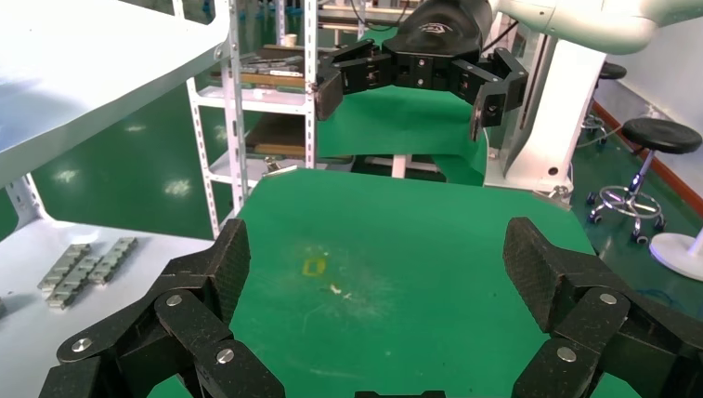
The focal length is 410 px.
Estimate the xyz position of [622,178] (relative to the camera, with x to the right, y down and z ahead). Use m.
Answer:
(1.755, -0.135, 2.616)

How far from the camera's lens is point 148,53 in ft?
1.605

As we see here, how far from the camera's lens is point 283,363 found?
448mm

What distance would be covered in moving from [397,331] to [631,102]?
3303 millimetres

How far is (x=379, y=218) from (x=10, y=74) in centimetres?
51.0

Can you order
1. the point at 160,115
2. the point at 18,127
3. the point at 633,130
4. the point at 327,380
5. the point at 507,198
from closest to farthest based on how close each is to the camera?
the point at 18,127 → the point at 327,380 → the point at 507,198 → the point at 633,130 → the point at 160,115

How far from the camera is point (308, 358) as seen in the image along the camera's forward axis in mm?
454

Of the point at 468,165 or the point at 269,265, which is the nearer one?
the point at 269,265

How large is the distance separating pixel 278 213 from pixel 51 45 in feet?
1.222

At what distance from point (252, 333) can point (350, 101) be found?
0.950m

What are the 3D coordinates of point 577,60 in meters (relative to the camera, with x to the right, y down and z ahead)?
(0.909, -0.556, 1.632)

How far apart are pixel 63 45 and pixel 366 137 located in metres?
0.972

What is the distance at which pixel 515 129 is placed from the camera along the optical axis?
1.867 metres

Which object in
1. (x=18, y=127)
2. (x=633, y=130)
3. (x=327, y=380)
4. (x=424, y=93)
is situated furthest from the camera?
(x=633, y=130)

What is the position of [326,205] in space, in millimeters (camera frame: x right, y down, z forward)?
(-44, 12, 708)

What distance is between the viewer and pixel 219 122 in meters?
2.828

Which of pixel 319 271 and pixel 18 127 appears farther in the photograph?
pixel 319 271

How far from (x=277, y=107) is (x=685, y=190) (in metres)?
2.518

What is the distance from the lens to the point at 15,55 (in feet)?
1.425

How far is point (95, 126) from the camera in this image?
1.076ft

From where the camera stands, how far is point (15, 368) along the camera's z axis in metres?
0.535

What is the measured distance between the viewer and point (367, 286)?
1.815 feet

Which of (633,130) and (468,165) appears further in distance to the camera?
(633,130)
